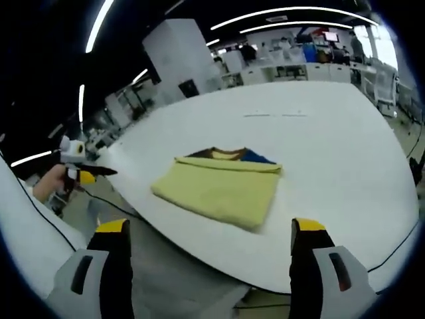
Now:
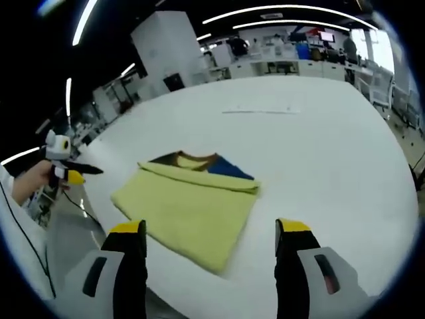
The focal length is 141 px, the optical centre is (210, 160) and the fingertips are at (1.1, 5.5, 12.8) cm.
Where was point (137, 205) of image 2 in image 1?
[180, 192]
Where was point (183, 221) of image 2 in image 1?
[225, 197]
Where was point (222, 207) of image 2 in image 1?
[255, 184]
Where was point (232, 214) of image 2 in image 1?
[263, 188]
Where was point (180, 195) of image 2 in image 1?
[220, 179]
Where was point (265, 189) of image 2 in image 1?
[286, 171]
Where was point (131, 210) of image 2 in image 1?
[175, 196]
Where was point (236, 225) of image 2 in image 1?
[267, 196]
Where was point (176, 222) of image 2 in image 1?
[219, 199]
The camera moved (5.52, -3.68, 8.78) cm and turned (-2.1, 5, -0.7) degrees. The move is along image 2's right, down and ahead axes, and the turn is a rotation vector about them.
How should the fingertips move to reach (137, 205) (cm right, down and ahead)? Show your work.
In image 1: (180, 192)
Lens distortion: too large to triangulate
Depth ≈ 29.5 cm
Right of the camera ≈ -17.4 cm
Down from the camera ≈ 11.0 cm
From the fingertips = (right, down, depth) - fingertips = (-17.4, 11.0, 29.5) - (1.1, 5.5, 12.8) = (-18.5, 5.5, 16.7) cm
Between the fingers? no
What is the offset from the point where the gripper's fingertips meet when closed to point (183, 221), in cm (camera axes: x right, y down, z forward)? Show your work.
In image 1: (225, 197)
Lens distortion: too large to triangulate
Depth ≈ 23.4 cm
Right of the camera ≈ -4.8 cm
Down from the camera ≈ 11.1 cm
From the fingertips = (right, down, depth) - fingertips = (-4.8, 11.1, 23.4) - (1.1, 5.5, 12.8) = (-5.9, 5.6, 10.6) cm
Between the fingers? no
